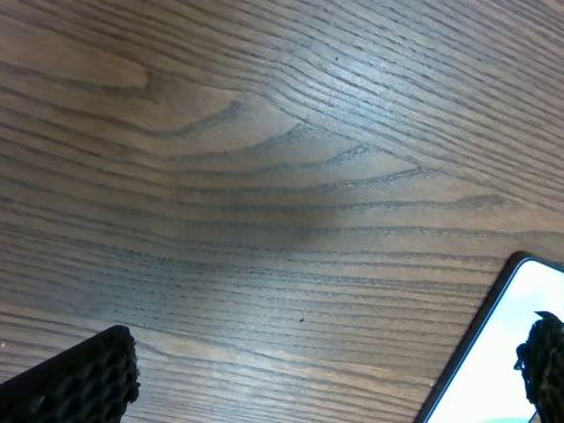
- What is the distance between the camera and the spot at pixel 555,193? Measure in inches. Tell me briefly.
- Close to 7.8 inches.
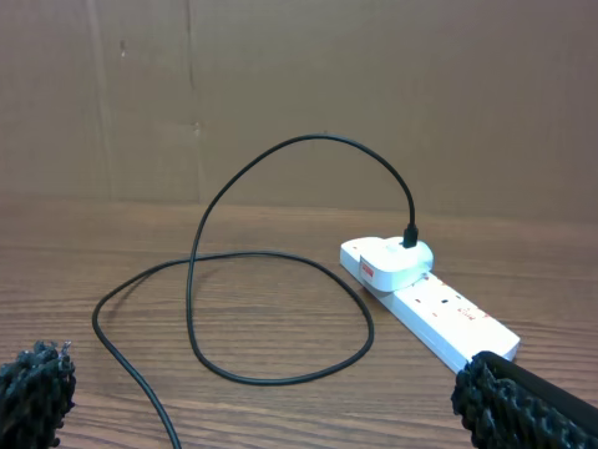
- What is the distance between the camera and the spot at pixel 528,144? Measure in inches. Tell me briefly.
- Close to 23.0 inches.
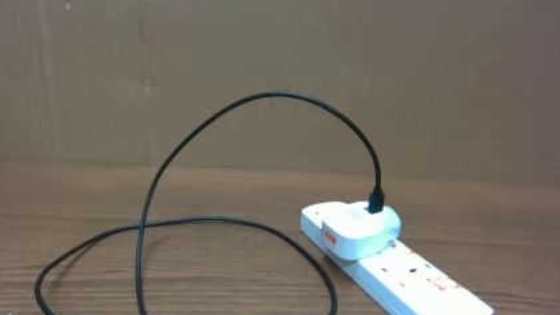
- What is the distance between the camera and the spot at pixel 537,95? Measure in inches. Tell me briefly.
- Close to 23.7 inches.
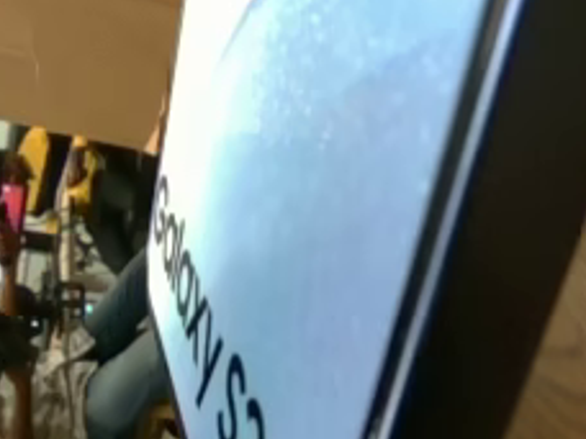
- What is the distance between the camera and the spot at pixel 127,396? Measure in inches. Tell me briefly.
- Close to 71.4 inches.
